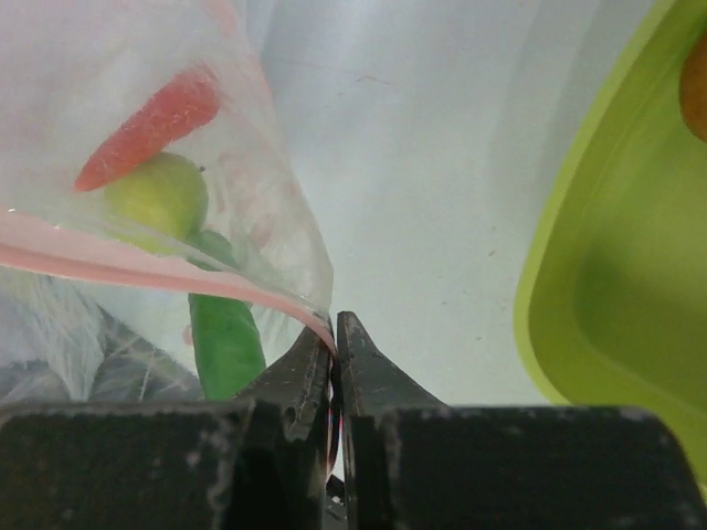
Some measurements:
The distance from the camera to point <510, 102> is thirty-four centimetres.
From where the picture was taken, point <487, 24> is about thirty-five centimetres away.
The camera is separated from point <278, 86> by forty-two centimetres.
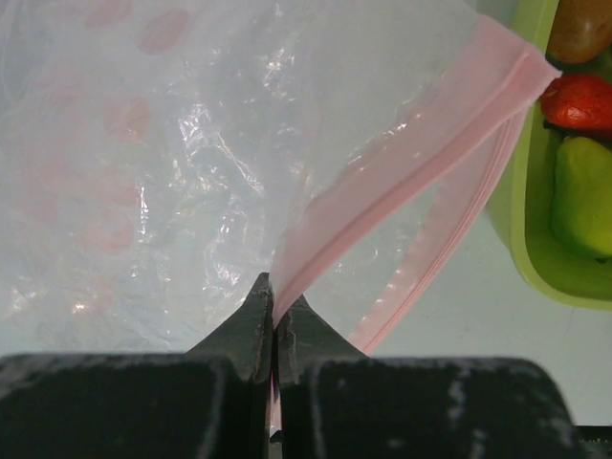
The distance from the camera to point <538, 249> is thirty-two centimetres.
From where the picture was taken, point <599, 303> is about twenty-nine centimetres away.
The camera is separated from point <262, 173> by thirty-two centimetres.
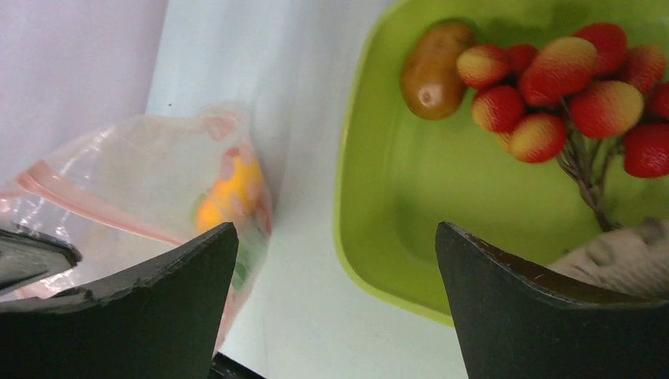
The distance from the camera to point <536, 26> is thirty centimetres.
From where the picture was taken, point <315, 322> is about forty centimetres away.
The camera is separated from point <626, 316> by five centimetres.
